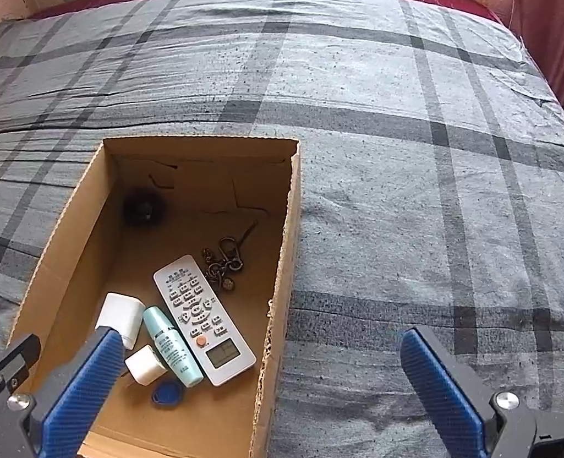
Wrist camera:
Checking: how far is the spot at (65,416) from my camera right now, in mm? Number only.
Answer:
69
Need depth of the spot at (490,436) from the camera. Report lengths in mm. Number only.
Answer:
62
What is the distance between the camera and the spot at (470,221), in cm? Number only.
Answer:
38.7
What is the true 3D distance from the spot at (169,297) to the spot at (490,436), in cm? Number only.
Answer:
30.8
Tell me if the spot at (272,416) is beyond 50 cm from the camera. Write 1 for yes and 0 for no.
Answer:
0
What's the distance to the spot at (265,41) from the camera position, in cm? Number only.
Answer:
62.4
